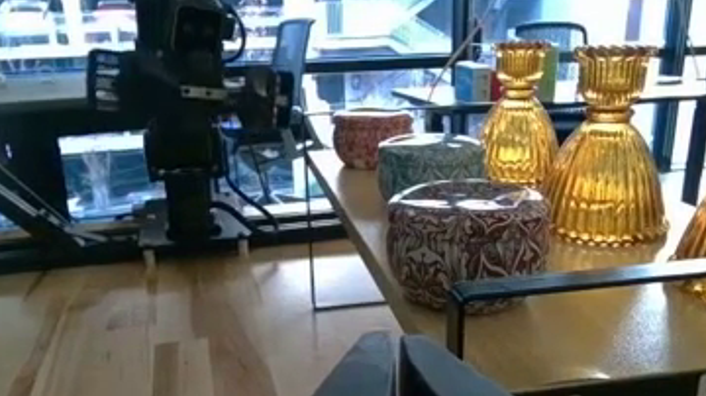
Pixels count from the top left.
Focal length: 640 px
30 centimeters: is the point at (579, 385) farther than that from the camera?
No.
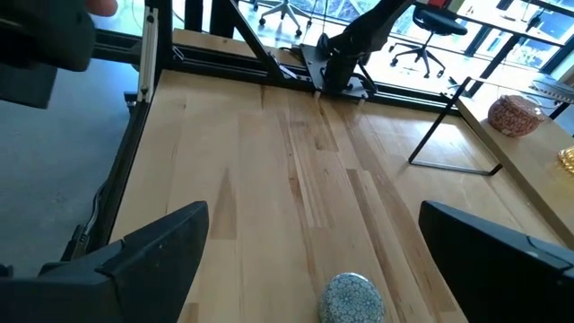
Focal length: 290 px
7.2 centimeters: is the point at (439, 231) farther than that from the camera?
Yes.
